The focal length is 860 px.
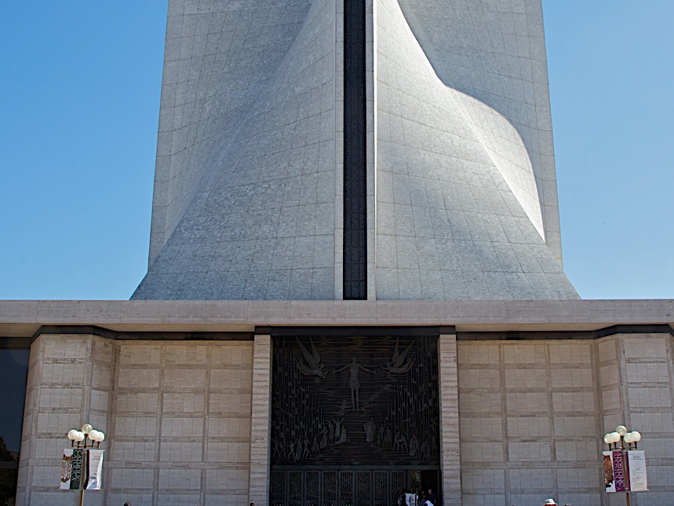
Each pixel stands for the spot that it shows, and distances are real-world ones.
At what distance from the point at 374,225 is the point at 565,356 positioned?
23.3ft

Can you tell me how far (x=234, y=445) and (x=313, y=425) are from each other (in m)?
2.37

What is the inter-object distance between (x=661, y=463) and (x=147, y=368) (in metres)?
14.7

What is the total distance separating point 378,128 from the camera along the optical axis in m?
30.5

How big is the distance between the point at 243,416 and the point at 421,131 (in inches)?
482

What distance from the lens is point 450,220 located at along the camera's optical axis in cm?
2934

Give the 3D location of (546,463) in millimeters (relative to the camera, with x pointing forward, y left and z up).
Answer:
(25175, -6044, -6058)

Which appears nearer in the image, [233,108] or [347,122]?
[347,122]

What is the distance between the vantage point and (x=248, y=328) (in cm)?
2528

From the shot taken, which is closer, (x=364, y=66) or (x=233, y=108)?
(x=364, y=66)

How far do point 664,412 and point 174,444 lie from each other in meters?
13.8

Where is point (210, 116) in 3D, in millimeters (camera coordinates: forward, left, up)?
(36395, 5348, 5775)

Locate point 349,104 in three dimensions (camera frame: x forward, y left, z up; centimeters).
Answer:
(2999, -44, 521)

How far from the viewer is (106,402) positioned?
82.6 feet

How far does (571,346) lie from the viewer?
25.8m

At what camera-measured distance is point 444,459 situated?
24.0 m

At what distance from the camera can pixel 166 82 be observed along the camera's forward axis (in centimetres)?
3843

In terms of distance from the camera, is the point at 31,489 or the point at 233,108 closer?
the point at 31,489

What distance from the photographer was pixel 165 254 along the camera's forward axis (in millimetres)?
30276

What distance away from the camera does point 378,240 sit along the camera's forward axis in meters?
28.7

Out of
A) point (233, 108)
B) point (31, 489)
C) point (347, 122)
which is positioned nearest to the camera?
point (31, 489)

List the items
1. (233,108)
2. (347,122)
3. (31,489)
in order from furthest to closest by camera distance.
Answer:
1. (233,108)
2. (347,122)
3. (31,489)

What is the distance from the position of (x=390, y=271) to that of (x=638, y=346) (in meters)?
8.02
